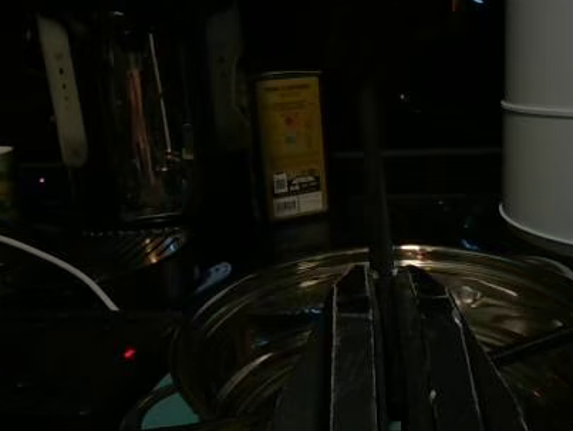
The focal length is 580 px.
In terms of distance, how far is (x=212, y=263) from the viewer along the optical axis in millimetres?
487

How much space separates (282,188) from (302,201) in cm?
2.7

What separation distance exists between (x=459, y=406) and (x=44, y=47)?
20.97 inches

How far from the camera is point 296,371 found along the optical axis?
0.266 ft

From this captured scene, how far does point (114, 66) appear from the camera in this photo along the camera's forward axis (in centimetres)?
48.7

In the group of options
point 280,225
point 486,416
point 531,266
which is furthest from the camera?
point 280,225

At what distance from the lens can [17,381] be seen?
275 mm

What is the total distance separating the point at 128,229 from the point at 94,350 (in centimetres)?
22.7

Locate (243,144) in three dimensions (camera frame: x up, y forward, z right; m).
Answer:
(0.067, 0.545, -0.039)

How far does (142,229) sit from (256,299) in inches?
10.34

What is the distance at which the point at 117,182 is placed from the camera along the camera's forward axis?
1.696 ft

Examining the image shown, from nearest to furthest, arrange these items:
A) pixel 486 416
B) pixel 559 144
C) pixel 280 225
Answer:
pixel 486 416
pixel 559 144
pixel 280 225

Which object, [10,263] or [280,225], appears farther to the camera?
[280,225]

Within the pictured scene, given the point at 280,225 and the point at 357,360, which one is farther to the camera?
the point at 280,225

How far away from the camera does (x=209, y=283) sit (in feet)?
1.506

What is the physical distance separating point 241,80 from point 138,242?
0.179 metres

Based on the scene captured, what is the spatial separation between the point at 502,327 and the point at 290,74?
40.7 cm

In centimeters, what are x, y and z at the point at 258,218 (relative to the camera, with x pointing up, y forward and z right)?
(-0.3, 58.3, -2.8)

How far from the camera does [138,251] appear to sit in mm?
452

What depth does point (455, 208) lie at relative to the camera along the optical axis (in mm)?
609

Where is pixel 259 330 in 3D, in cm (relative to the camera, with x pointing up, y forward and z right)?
(-5.3, 26.8, -1.2)

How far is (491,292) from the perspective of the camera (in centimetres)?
25.6

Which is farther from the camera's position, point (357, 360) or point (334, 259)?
point (334, 259)
